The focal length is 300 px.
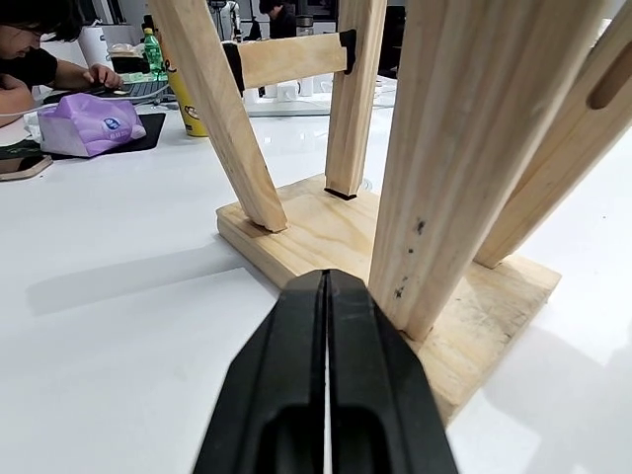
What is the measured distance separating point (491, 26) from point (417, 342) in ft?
0.399

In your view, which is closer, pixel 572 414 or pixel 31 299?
pixel 572 414

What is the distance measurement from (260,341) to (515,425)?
0.487ft

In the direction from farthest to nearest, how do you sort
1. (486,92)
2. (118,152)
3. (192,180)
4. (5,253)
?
(118,152), (192,180), (5,253), (486,92)

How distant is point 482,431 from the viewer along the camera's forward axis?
5.70 inches

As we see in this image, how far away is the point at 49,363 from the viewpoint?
0.176 m

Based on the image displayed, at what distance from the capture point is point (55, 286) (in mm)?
230

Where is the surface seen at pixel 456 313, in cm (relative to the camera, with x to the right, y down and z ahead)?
(7.1, 2.9, 15.8)

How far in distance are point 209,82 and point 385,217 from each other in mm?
129

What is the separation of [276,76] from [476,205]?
171 millimetres

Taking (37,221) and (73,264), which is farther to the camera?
(37,221)

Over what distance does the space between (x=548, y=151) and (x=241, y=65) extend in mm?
175

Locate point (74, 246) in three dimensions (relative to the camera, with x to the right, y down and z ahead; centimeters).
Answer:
(-22.5, -1.1, 27.3)

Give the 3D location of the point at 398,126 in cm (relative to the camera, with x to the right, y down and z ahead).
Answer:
(2.2, -3.7, 8.5)

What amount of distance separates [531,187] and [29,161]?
1.950 ft

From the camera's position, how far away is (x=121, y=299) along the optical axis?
21.8 cm

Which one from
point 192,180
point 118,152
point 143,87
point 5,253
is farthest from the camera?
point 143,87

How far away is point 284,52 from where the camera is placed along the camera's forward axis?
196 millimetres

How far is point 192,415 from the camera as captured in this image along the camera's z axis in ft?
0.500

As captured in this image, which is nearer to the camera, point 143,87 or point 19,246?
point 19,246

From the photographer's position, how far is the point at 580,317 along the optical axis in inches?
7.86

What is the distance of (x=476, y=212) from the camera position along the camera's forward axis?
8.6cm

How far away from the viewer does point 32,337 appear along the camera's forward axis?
7.55 inches
